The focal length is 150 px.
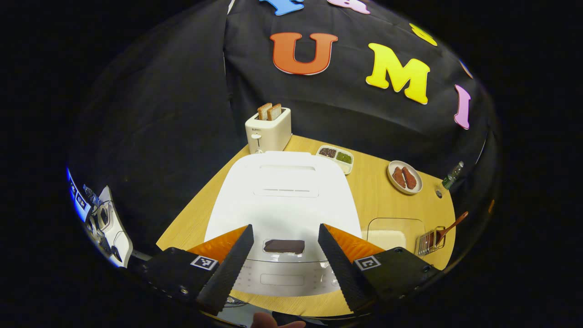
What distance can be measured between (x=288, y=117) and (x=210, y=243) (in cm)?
51.1

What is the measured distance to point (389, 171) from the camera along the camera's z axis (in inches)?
18.23

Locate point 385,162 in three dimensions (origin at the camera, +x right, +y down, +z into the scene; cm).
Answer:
(41.2, -1.4, 53.8)

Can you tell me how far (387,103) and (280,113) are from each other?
48.9 cm

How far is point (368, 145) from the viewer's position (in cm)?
65.7

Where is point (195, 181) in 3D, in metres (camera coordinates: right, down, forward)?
(-0.563, 0.110, 0.721)

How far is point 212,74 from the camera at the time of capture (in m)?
0.514

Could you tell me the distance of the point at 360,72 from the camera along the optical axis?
45.5 centimetres

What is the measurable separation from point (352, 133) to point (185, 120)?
818 mm

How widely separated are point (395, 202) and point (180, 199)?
40.77 inches

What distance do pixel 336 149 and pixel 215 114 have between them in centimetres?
64.9

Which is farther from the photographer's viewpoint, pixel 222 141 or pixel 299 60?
pixel 222 141

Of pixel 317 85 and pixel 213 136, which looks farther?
pixel 213 136

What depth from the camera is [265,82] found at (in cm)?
60.4

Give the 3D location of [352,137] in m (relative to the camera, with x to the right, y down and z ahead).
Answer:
(0.305, -0.156, 0.660)

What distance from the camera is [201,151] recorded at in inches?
27.00

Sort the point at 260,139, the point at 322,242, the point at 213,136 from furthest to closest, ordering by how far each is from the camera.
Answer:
the point at 213,136, the point at 260,139, the point at 322,242

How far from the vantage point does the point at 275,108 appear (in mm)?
465

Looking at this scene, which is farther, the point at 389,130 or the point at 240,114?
the point at 240,114

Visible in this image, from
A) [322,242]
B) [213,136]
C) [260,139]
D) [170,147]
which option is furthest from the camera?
[213,136]

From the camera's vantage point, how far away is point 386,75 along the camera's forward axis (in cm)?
41.0

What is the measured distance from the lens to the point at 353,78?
0.483 m

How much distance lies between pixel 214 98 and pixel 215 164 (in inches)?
17.51
